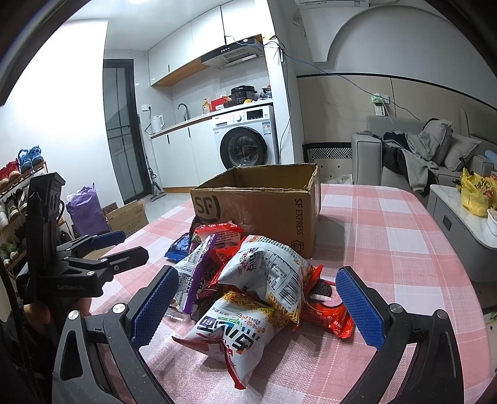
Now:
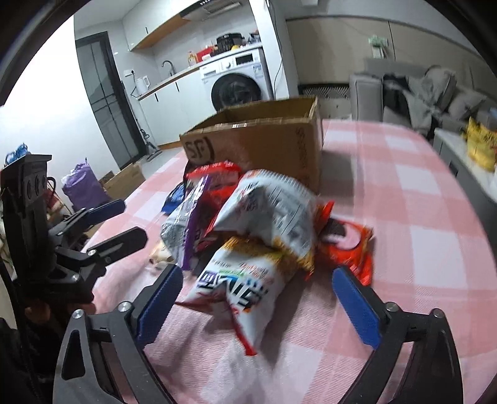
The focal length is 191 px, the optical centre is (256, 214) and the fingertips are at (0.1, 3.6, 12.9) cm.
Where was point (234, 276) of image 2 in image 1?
[231, 323]
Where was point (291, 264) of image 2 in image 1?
[281, 319]
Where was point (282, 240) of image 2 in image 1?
[275, 297]
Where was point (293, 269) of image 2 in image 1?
[283, 323]
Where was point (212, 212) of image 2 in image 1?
[215, 267]
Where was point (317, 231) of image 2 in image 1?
[306, 291]
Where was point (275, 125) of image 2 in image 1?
[277, 194]
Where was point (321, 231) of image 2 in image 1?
[310, 291]
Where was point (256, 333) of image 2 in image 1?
[245, 372]
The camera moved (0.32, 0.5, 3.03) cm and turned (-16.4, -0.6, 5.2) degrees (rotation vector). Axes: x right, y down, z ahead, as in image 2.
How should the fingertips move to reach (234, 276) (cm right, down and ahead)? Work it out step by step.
Match in image 1: (231, 323)
Lens distortion: too large to triangulate
Estimated depth ≈ 13.8 cm
Right of the camera ≈ -1.7 cm
Down from the camera ≈ 4.7 cm
Offset = (right, down, depth) - fingertips = (-1.7, 4.7, 13.8) - (0.1, 3.6, 12.9) = (-1.8, 1.1, 0.9) cm
If I closed now, would that point be between the fingertips? maybe
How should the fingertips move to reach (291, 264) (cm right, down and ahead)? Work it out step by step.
Match in image 1: (281, 319)
Lens distortion: too large to triangulate
Estimated depth ≈ 16.9 cm
Right of the camera ≈ 3.1 cm
Down from the camera ≈ 4.6 cm
Offset = (right, down, depth) - fingertips = (3.1, 4.6, 16.9) - (0.1, 3.6, 12.9) = (3.0, 1.0, 4.0) cm
If I closed now, would that point be between the fingertips? no
